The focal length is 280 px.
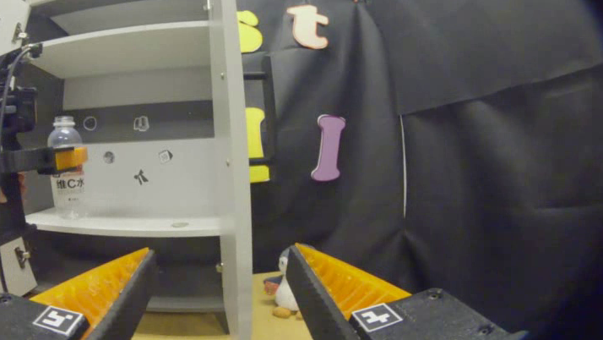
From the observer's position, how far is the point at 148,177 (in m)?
0.69

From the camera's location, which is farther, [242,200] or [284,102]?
[284,102]

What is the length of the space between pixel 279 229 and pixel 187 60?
80.1cm

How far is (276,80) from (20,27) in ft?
2.94

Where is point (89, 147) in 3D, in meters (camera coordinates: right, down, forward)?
(-0.616, -0.065, 0.616)

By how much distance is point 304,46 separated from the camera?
103.3 centimetres

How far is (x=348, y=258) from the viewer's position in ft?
3.92

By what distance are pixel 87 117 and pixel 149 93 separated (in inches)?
8.55

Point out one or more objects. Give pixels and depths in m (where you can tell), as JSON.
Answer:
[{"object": "white shelf", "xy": [130, 225], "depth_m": 0.492}, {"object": "small penguin toy", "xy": [285, 294]}]

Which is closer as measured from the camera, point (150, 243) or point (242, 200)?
point (242, 200)

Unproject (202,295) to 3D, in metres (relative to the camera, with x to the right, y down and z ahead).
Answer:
(-0.250, 0.415, 0.662)

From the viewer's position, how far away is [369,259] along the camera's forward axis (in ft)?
3.96

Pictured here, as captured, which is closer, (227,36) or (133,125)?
(227,36)

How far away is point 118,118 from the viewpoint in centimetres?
64.3

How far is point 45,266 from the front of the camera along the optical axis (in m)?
0.44

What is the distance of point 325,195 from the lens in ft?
3.70

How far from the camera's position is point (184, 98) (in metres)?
0.70

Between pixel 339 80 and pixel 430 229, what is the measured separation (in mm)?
789
